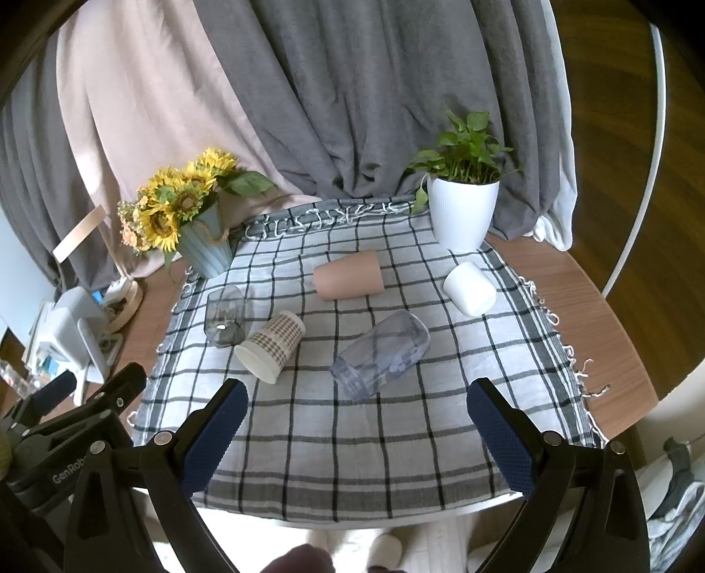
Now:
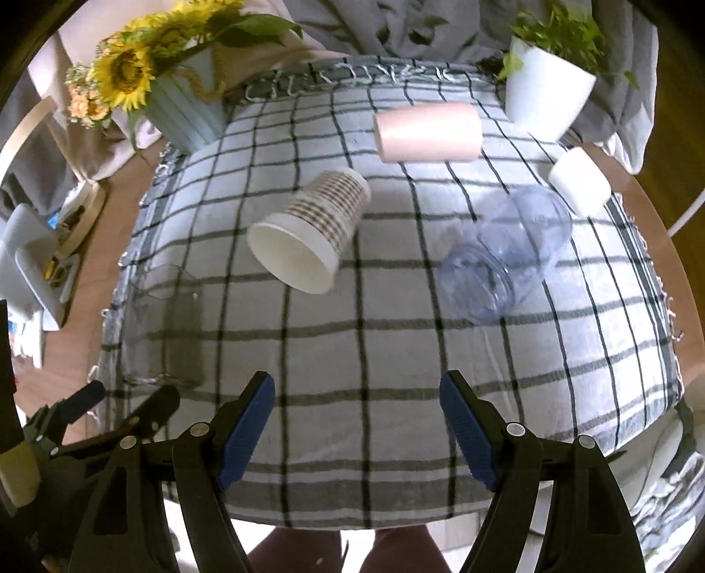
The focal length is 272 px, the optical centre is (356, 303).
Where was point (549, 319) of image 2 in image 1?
[418, 399]
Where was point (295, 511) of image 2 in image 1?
[245, 500]
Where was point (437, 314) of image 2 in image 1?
[335, 397]
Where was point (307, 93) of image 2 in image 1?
[287, 235]
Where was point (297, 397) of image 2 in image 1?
[255, 437]
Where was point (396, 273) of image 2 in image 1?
[316, 374]
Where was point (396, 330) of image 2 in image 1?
[310, 405]
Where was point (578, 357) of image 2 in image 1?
[443, 424]
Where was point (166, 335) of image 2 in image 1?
[188, 399]
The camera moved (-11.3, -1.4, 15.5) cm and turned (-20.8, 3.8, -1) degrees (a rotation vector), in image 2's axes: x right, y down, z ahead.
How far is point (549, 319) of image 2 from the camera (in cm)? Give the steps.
Same point in image 1: (418, 399)
Lens distortion: too large to triangulate
Depth ≈ 19.2 cm
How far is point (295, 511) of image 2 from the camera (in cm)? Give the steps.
Same point in image 1: (245, 500)
Lens distortion: too large to triangulate
Depth ≈ 15.2 cm
